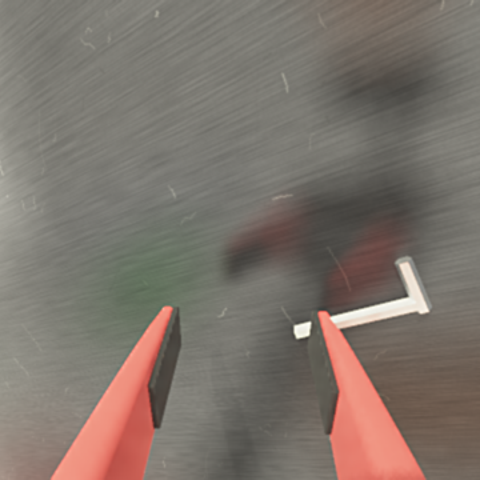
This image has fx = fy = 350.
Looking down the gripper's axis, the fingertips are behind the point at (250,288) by two centimetres.
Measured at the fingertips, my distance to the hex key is five centimetres.
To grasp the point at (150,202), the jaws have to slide left.
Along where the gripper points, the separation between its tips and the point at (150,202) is three centimetres.
